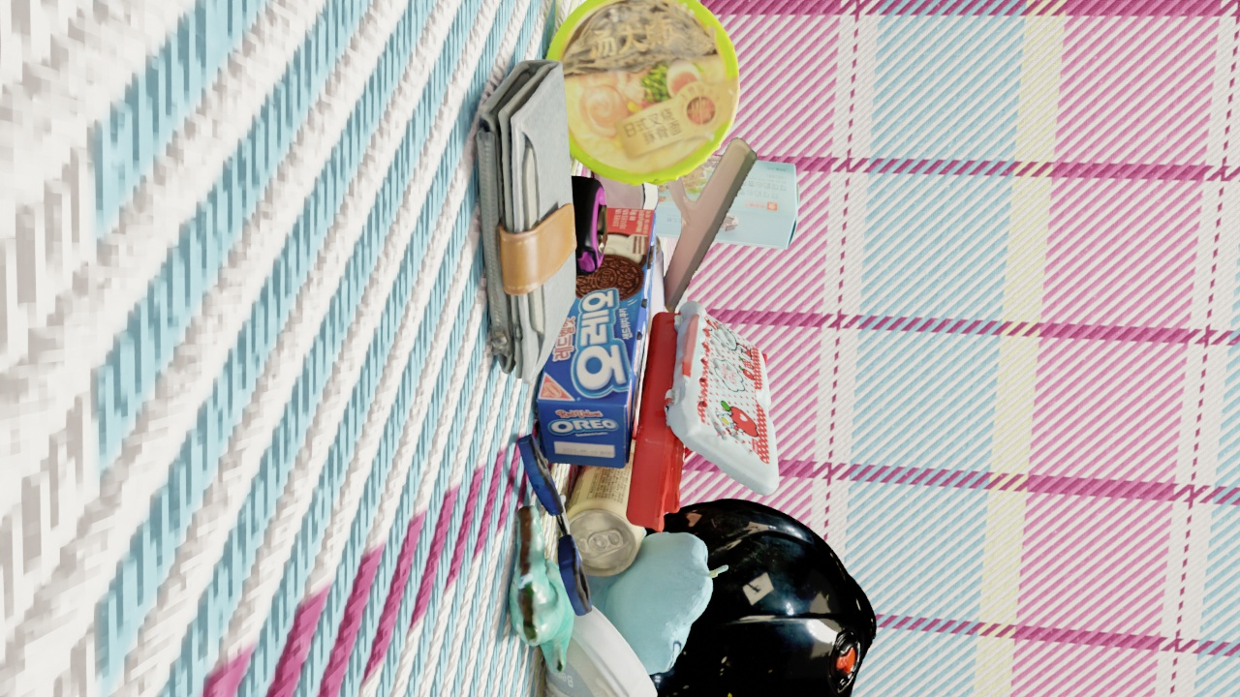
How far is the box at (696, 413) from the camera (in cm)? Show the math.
Edge pixels: (690, 302), (661, 529)
Real size ≈ 15.7 cm
Size in the image = √((690 - 661)² + (529 - 302)²) = 229 px
Focal length ≈ 890 px
Depth = focal length · real size / size in the image = 890 · 15.7 / 229 = 61.0 cm
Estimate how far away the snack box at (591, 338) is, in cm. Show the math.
Edge pixels: (631, 210), (575, 464)
Real size ≈ 17.6 cm
Size in the image = √((631 - 575)² + (464 - 210)²) = 260 px
Depth = focal length · real size / size in the image = 890 · 17.6 / 260 = 60.2 cm
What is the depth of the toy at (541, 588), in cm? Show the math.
Edge pixels: (518, 516), (567, 658)
Real size ≈ 8.4 cm
Size in the image = √((567 - 518)² + (658 - 516)²) = 150 px
Depth = focal length · real size / size in the image = 890 · 8.4 / 150 = 49.8 cm
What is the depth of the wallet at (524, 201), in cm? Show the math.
Edge pixels: (516, 66), (535, 380)
Real size ≈ 15.1 cm
Size in the image = √((535 - 516)² + (380 - 66)²) = 315 px
Depth = focal length · real size / size in the image = 890 · 15.1 / 315 = 42.7 cm
